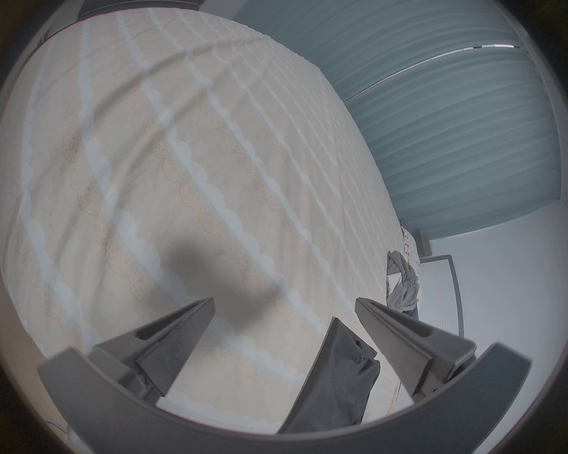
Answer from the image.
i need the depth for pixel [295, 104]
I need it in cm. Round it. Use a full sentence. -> Pixel [295, 104] lies at roughly 30 cm from the camera.
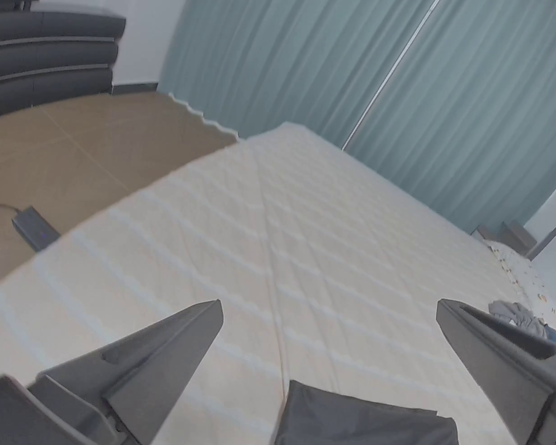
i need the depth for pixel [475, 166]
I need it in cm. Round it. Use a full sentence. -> Pixel [475, 166] lies at roughly 125 cm from the camera.
